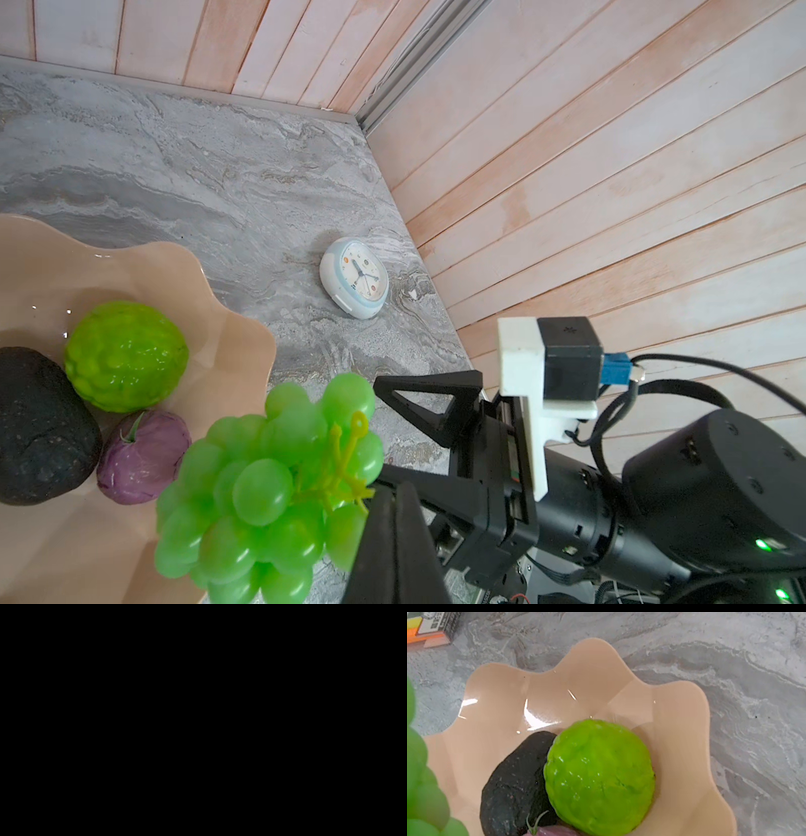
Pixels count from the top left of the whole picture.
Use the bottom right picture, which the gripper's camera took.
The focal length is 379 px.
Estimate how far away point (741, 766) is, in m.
0.295
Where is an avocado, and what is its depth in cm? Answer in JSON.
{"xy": [514, 791], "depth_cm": 26.9}
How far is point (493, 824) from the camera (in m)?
0.266
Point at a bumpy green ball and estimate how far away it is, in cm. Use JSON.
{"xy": [598, 777], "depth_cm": 23.3}
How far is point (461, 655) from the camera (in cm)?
45.2
